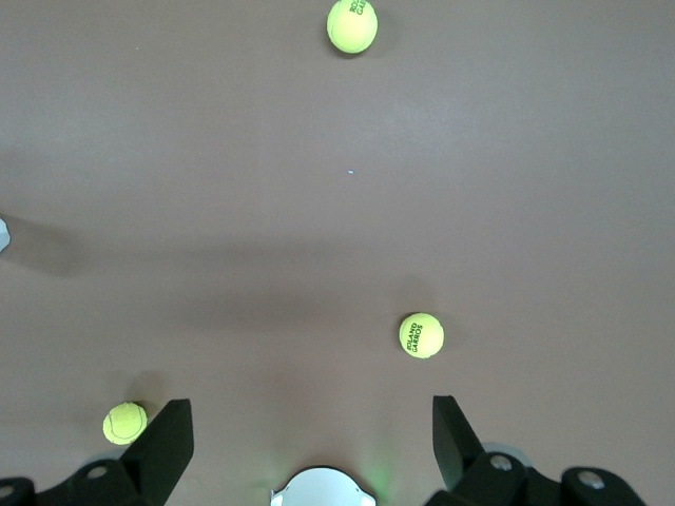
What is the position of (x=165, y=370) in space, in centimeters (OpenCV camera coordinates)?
(-30.3, 20.1, 70.3)

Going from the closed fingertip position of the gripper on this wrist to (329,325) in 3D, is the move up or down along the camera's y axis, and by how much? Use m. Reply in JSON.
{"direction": "down", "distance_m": 0.057}

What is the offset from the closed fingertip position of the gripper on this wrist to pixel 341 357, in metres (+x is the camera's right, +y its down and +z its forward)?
(0.013, 0.114, 0.524)

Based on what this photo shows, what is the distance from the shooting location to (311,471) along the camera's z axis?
71.7cm

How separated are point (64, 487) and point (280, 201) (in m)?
0.554

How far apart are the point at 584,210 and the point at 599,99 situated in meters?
0.162

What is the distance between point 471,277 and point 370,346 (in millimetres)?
200

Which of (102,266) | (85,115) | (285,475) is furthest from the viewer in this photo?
(285,475)

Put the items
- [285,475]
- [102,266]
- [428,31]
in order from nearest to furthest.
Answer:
[428,31] → [102,266] → [285,475]

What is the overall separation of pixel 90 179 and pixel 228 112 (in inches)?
9.78

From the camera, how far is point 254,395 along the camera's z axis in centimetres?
70.7

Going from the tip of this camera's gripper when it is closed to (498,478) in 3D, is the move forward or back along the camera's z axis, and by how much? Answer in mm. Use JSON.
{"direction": "back", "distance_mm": 66}

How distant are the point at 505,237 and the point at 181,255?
1.697ft

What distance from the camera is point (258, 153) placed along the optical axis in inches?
24.60

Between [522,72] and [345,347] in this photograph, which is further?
[345,347]

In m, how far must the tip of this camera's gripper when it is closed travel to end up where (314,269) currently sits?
0.496

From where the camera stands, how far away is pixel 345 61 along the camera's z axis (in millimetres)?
594

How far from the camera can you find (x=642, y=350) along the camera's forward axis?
0.667m

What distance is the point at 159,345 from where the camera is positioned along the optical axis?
2.277 ft

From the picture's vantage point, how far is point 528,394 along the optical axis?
27.17 inches

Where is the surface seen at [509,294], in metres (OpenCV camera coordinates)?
(0.274, 0.064, 0.656)

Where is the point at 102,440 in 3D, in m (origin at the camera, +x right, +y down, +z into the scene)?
(-0.431, 0.338, 0.735)

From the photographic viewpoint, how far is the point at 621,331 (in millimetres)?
662

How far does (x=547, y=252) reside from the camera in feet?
2.100

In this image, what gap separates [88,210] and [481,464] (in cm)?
71.4

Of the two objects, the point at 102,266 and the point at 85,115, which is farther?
the point at 102,266
